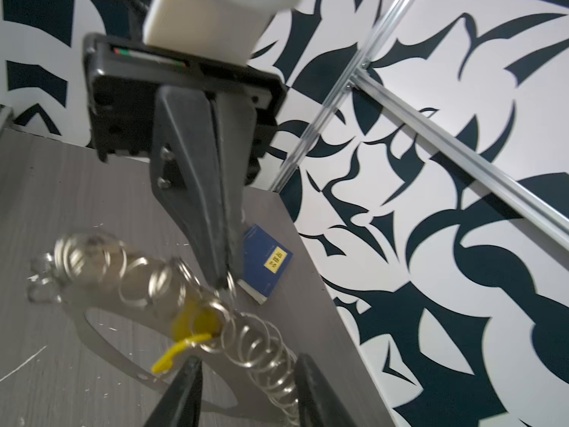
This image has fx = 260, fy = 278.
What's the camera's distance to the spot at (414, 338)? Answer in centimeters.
56.7
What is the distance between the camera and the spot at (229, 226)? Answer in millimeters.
106
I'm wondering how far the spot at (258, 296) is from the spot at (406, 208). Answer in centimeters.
38.3
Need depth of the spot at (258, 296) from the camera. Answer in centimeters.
52.0
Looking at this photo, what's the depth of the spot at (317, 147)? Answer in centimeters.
84.6
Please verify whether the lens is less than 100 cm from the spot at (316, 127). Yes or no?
yes
